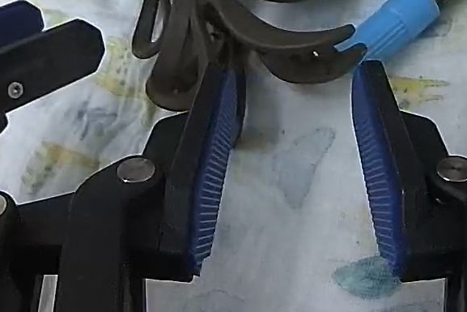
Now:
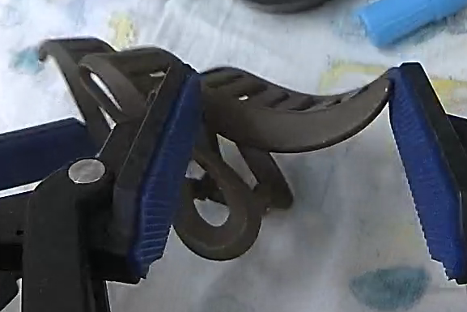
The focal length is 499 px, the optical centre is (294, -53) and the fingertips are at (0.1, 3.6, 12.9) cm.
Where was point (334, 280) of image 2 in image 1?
[318, 271]
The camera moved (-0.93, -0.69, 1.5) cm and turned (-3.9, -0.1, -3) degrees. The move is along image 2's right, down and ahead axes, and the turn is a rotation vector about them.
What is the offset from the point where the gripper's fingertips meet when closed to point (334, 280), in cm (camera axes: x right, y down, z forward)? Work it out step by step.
In image 1: (318, 271)
Lens distortion: too large to triangulate
Depth by eye ≈ 12.8 cm
Right of the camera ≈ 1.2 cm
Down from the camera ≈ 10.2 cm
Offset = (right, down, depth) - fingertips = (1.2, 10.2, 12.8) - (0.1, 3.6, 12.9) = (1.1, 6.6, -0.1) cm
Between the fingers? no
